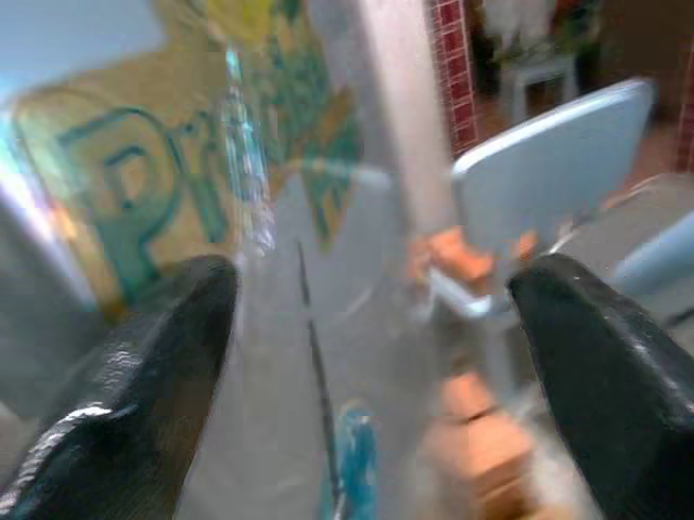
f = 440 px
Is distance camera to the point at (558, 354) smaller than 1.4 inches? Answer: nope
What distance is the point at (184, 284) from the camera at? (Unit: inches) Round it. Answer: 3 inches
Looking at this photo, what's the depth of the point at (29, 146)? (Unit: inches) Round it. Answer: 3 inches
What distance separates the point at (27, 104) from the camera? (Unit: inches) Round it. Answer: 3 inches
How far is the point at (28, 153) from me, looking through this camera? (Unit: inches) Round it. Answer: 3 inches
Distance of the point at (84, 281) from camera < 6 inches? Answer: yep
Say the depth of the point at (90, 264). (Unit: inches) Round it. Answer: 3 inches
